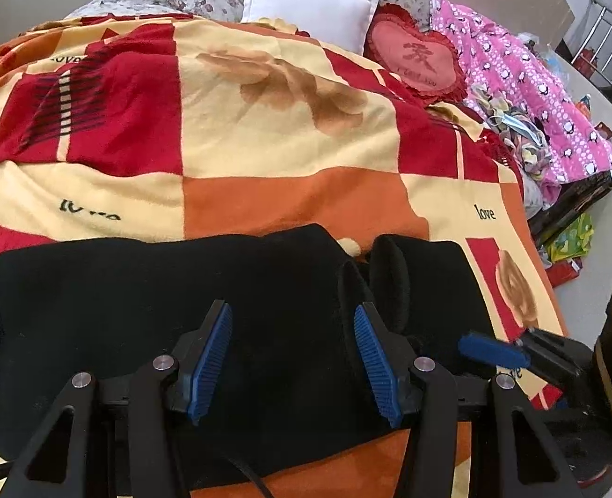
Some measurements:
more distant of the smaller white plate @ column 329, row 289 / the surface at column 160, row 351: No smaller white plate in view.
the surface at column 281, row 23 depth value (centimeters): 54.0
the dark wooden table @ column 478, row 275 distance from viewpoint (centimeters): Not found.
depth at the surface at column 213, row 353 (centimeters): 8.7
